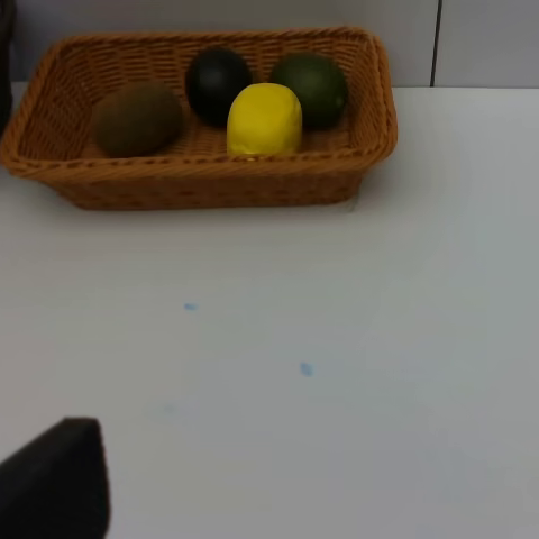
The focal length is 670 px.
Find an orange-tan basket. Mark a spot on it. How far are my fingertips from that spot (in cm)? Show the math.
Where the fingertips would meet: pixel (370, 447), depth ≈ 12.0 cm
Orange-tan basket: pixel (208, 184), depth ≈ 50.5 cm
Forward = object depth - fingertip depth = 50.5 - 12.0 = 38.5 cm
Right of the fingertips ≈ -10.6 cm
Down from the fingertips ≈ -9.7 cm
Distance = √(forward² + right² + down²) = √(38.5² + (-10.6)² + (-9.7)²) = 41.1 cm
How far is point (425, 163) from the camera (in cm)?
58.5
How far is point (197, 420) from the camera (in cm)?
41.3
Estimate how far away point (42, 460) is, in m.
0.099
